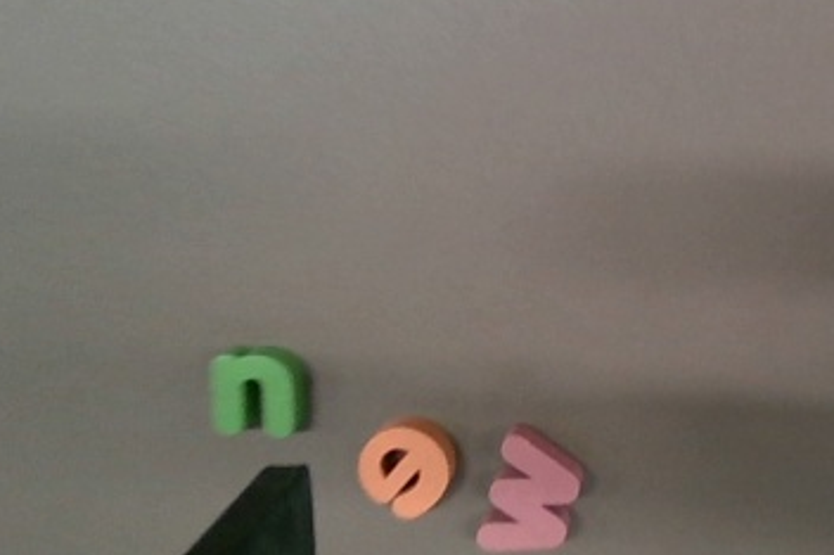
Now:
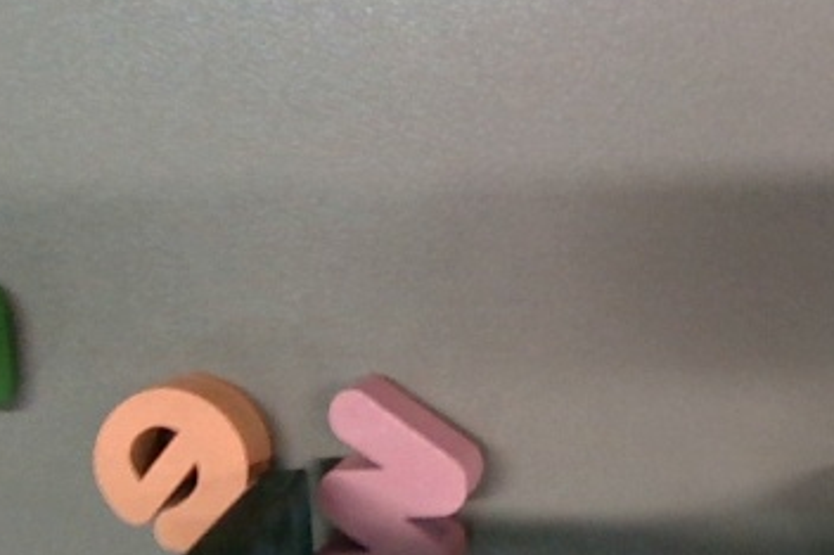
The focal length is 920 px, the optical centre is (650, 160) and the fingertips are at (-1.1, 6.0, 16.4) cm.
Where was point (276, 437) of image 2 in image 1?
[462, 456]
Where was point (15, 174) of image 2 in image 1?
[306, 285]
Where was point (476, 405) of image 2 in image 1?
[583, 443]
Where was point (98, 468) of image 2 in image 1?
[361, 471]
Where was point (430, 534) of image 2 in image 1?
[555, 514]
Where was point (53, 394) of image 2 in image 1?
[335, 427]
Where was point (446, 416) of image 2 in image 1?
[566, 449]
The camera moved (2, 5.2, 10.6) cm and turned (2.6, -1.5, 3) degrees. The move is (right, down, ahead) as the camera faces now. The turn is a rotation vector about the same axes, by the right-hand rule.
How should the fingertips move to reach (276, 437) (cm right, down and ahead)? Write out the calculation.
Same point in image 1: (462, 456)
Lens distortion: small
Without the rotation = (462, 456) rotated by (-2.6, 1.5, -3) degrees = (501, 510)
Parallax in x = 501 − 276 = 225 px
Pixels from centre = 501 − 650 = -149 px
Depth = (focal length × move right − pixels from centre × move ahead) / parallax = (920 × 2 − (-149) × 10.6) / 225 = (1840 − (-1579.4)) / 225 = 3419.4 / 225 = 15.2 cm
Right of the camera = (x − centre x) × depth / focal length = (276 − 650) × 15.2 / 920 = -6.2 cm
Down from the camera = (y − centre y) × depth / focal length = (437 − 160) × 15.2 / 920 = 4.6 cm
Offset = (right, down, depth) − fingertips = (-6.2, 4.6, 15.2) − (-1.1, 6.0, 16.4) = (-5.1, -1.4, -1.2) cm
Between the fingers? no
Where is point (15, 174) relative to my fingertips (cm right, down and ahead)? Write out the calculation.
Same point in image 1: (306, 285)
Lens distortion: small
Without the rotation = (306, 285) rotated by (-2.6, 1.5, -3) degrees = (339, 344)
Parallax in x = 339 − 15 = 324 px
Pixels from centre = 339 − 650 = -311 px
Depth = (focal length × move right − pixels from centre × move ahead) / parallax = (920 × 2 − (-311) × 10.6) / 324 = (1840 − (-3296.6)) / 324 = 5136.6 / 324 = 15.9 cm
Right of the camera = (x − centre x) × depth / focal length = (15 − 650) × 15.9 / 920 = -11.0 cm
Down from the camera = (y − centre y) × depth / focal length = (174 − 160) × 15.9 / 920 = 0.2 cm
Offset = (right, down, depth) − fingertips = (-11.0, 0.2, 15.9) − (-1.1, 6.0, 16.4) = (-9.9, -5.8, -0.5) cm
Between the fingers? no
